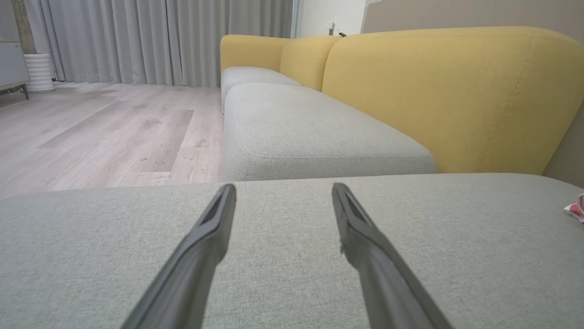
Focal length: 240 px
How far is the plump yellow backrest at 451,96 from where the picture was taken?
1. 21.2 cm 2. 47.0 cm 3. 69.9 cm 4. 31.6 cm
3.
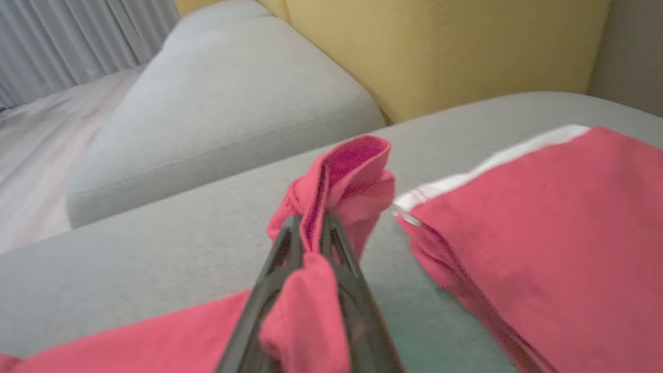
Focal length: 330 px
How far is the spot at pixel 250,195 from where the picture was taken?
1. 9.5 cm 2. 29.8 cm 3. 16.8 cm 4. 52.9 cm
2.
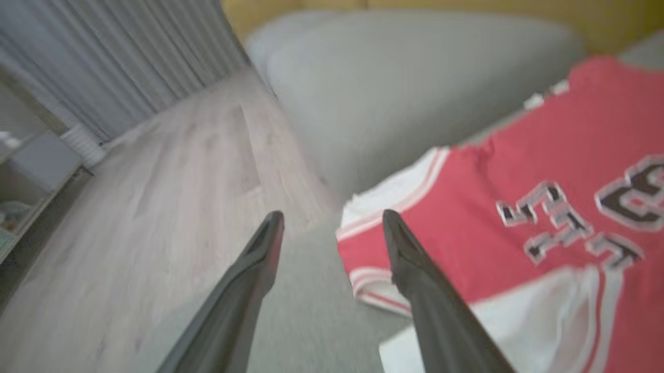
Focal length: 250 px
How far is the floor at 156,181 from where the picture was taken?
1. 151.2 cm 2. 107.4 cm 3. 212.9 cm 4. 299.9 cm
1.
